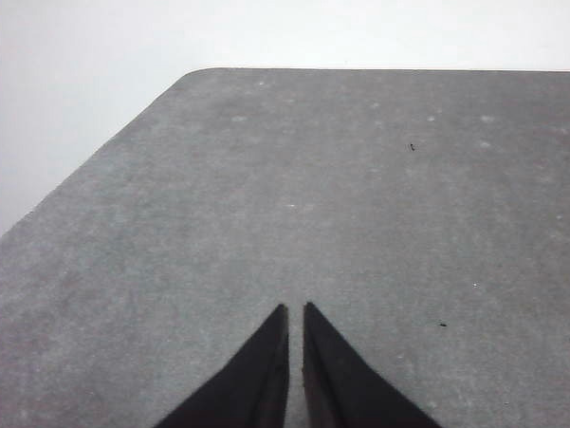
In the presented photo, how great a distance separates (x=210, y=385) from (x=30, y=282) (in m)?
0.282

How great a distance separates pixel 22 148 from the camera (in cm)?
83.2

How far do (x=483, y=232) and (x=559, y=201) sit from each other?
89 mm

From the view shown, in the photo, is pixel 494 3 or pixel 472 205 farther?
pixel 494 3

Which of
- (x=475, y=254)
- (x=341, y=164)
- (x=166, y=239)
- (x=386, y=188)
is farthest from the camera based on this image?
(x=341, y=164)

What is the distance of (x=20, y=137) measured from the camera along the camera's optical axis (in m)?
0.819

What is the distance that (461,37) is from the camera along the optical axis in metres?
0.643

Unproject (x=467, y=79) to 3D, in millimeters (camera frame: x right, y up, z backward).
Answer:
(268, 199, -629)

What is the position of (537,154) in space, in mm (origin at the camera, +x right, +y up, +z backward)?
(257, 61, -435)

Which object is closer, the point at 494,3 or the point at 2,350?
the point at 2,350

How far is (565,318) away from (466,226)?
0.100 metres

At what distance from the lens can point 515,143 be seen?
1.491 ft

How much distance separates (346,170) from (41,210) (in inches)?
10.99

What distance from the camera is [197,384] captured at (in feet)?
0.777

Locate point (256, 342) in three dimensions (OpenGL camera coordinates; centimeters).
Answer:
(-0.6, -2.9, -9.9)

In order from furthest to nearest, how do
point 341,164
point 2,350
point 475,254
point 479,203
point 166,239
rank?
point 341,164 > point 479,203 > point 166,239 > point 475,254 > point 2,350

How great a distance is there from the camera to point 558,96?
0.562 m

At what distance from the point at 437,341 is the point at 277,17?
56.9cm

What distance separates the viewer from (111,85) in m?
0.754

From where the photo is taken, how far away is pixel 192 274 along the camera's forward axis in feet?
1.012

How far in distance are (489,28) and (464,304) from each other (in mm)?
521

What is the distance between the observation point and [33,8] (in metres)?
0.695

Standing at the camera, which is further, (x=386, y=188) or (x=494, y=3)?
(x=494, y=3)
